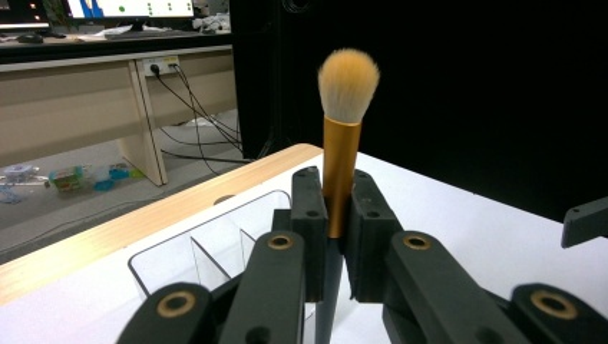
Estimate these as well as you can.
What's farther from the viewpoint: the point at x=112, y=108 or the makeup brush near x=342, y=154?
Answer:
point at x=112, y=108
How much further away from here is the point at x=373, y=295 than the point at x=430, y=275, in mm? A rough figure will do. Just the number.
Answer:
25
Next: the point at x=524, y=221 or the point at x=181, y=108, which is closer to the camera?
Answer:
point at x=524, y=221
Farther one, the point at x=544, y=238 or the point at x=439, y=191?
Answer:
point at x=439, y=191
how far is the point at x=112, y=108 from the makeup brush near x=342, y=154 in real life
I need it in mm. A rough figure will do. Just the number.
Answer:
1447
